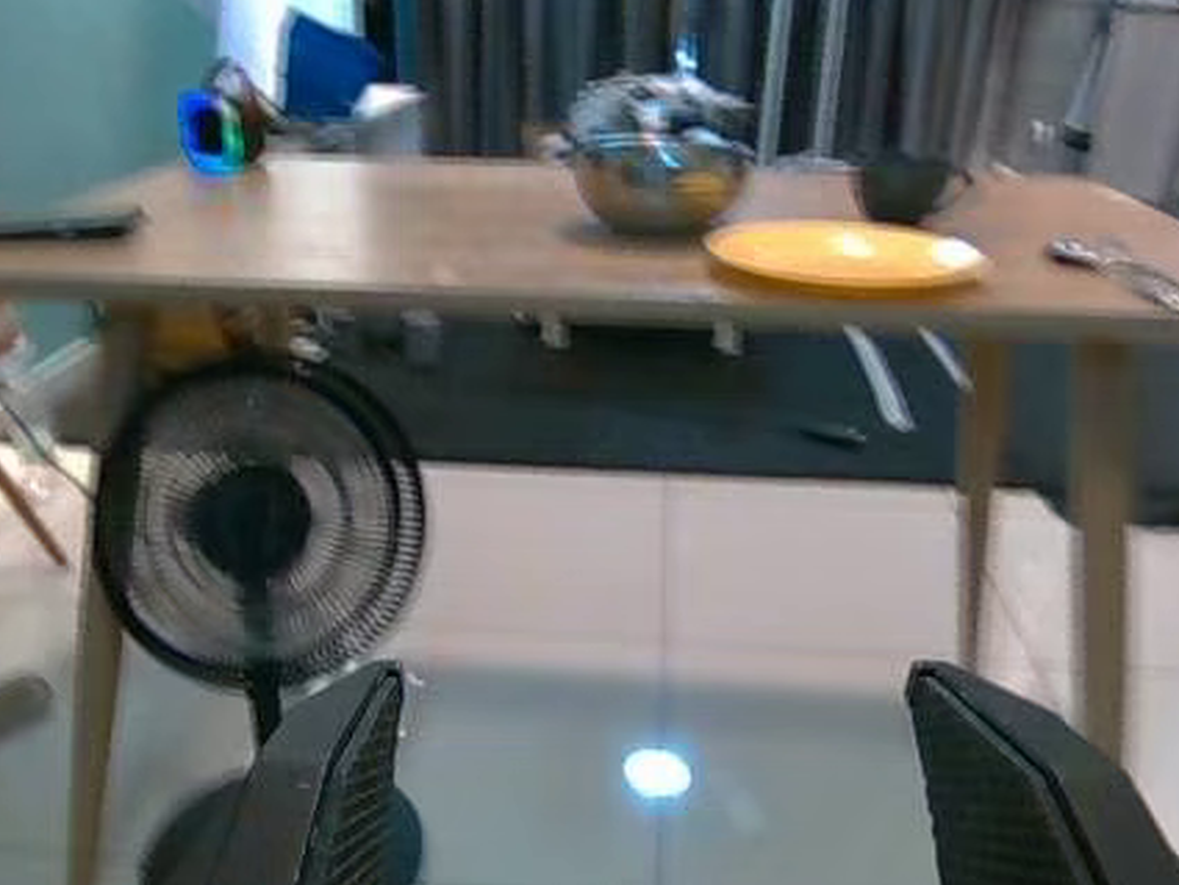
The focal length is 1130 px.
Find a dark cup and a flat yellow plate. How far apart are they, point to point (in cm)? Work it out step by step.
Dark cup: at (911, 187), depth ≈ 95.5 cm
Flat yellow plate: at (844, 256), depth ≈ 89.5 cm
Offset in the image plane ≈ 10.5 cm
Depth offset = 95.5 - 89.5 = 6.0 cm
Distance = √(offset in the image plane² + depth offset²) = √(10.5² + 6.0²) = 12.1 cm
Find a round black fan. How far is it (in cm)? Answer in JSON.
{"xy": [256, 534], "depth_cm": 101.7}
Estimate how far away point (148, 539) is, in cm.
100.8
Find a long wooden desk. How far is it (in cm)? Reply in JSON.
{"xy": [478, 251], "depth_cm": 92.6}
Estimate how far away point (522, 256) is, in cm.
91.3
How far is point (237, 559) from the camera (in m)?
1.018
